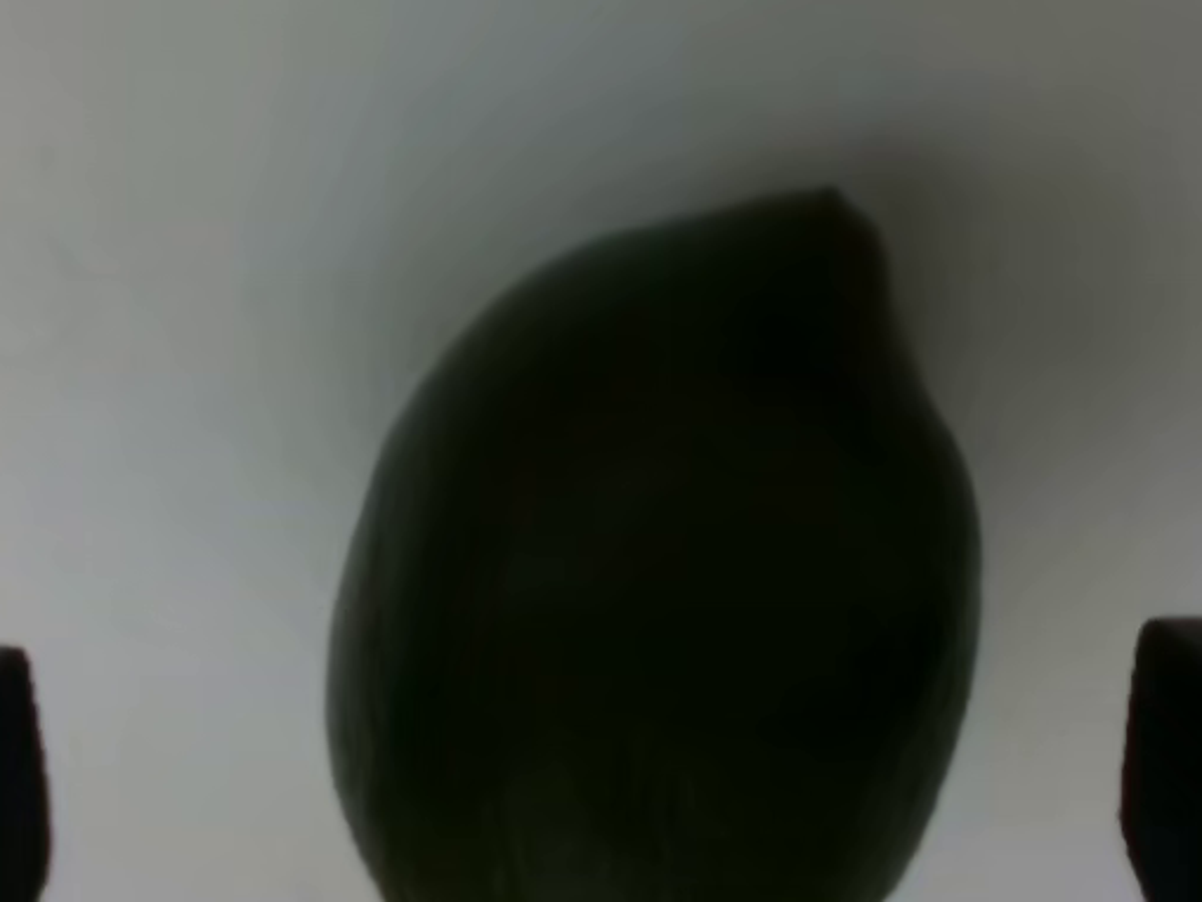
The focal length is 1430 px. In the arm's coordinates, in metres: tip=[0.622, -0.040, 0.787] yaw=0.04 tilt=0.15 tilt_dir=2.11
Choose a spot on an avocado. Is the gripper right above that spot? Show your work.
Avocado: at (655, 631)
Where the gripper would land: (573, 658)
Error right in the picture ≈ 0.008 m
Error up in the picture ≈ 0.002 m
Picture right, in the arm's axes = (cos(yaw), sin(yaw)) = (cos(0.04), sin(0.04)) = (0.999, 0.040)
Picture up, in the arm's axes = (-sin(yaw), cos(yaw)) = (-0.040, 0.999)
Move = error right · picture right + error up · picture up = 0.008 · (0.999, 0.040) + 0.002 · (-0.040, 0.999) = (0.008, 0.002) m
Target = tip + move = (0.622, -0.040) + (0.008, 0.002) = (0.630, -0.038) m
Length of the move = √(0.008² + 0.002²) = 0.008 m
Lined up (within 0.02 m)? 0.008 < 0.02, so yes
